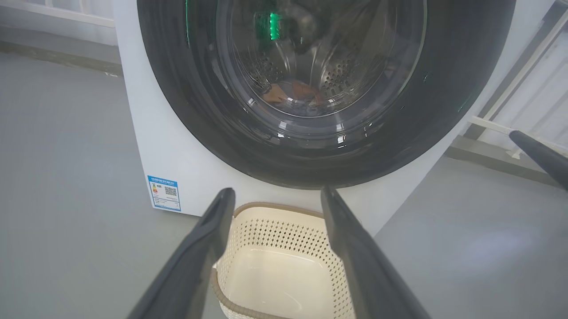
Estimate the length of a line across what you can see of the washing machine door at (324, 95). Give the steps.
Physical size ≈ 45.0 cm
Endpoints: (164, 95), (478, 95)
Size in the image = 478 - 164 = 314 px
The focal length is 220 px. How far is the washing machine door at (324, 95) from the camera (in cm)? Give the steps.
Depth = focal length * physical size / size in the image = 220 * 45.0 / 314 = 31.5 cm
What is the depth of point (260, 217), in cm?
48.3
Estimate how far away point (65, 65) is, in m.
0.907
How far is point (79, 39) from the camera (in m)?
1.001
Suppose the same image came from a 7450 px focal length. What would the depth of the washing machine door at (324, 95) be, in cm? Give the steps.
Depth = focal length * physical size / size in the image = 7450 * 45.0 / 314 = 1067.7 cm
